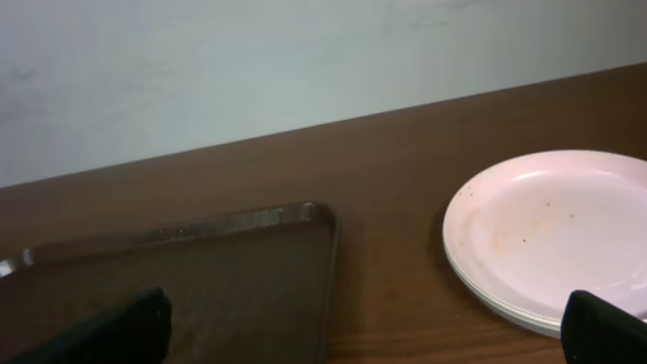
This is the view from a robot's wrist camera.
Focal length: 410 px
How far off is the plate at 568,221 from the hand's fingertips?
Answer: ~28.6 centimeters
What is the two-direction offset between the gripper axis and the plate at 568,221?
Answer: right: 16.3 centimeters and down: 11.1 centimeters
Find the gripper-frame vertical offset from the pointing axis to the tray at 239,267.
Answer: down: 18.0 centimeters
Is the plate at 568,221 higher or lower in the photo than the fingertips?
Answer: higher
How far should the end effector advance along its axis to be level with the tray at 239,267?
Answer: ~23.4 centimeters
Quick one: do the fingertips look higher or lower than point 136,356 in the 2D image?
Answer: higher
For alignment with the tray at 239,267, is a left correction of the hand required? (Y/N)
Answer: Y
